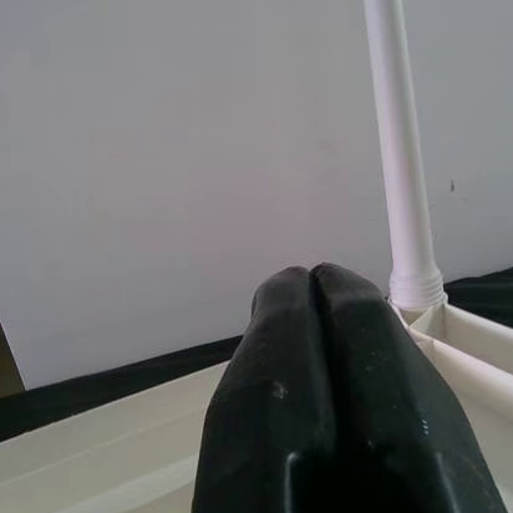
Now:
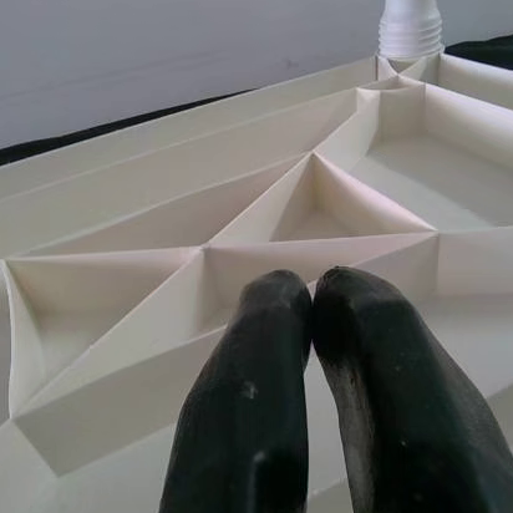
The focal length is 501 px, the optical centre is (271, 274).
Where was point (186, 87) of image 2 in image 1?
[223, 326]
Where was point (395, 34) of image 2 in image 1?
[403, 289]
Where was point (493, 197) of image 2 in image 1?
[505, 460]
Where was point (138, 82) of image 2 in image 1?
[182, 323]
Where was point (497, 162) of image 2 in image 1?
[505, 421]
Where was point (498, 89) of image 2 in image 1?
[498, 344]
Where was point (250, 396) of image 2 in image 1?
on the gripper
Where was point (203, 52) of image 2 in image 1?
[239, 297]
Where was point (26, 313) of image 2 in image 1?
out of view
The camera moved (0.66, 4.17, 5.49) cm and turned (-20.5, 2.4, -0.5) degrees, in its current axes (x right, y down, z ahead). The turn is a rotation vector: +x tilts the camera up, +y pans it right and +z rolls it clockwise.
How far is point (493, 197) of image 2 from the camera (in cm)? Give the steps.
In image 1: (505, 460)
Lens distortion: small
With the camera's turn undone = (505, 460) rotated by (20.5, -2.4, 0.5) degrees = (465, 273)
Disparity in y = 273 − 197 = 76 px
Pixels from centre = 273 − 274 = -1 px
Depth = (focal length × move down − pixels from centre × move ahead) / disparity = (501 × 4.17 − (-1) × 5.49) / 76 = (2089.17 − (-5.49)) / 76 = 2094.66 / 76 = 27.6 cm
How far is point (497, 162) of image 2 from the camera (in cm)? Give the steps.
In image 1: (505, 421)
Lens distortion: small
With the camera's turn undone = (505, 421) rotated by (20.5, -2.4, 0.5) degrees = (471, 239)
Disparity in y = 239 − 162 = 77 px
Pixels from centre = 239 − 274 = -35 px
Depth = (focal length × move down − pixels from centre × move ahead) / disparity = (501 × 4.17 − (-35) × 5.49) / 77 = (2089.17 − (-192.15)) / 77 = 2281.32 / 77 = 29.6 cm
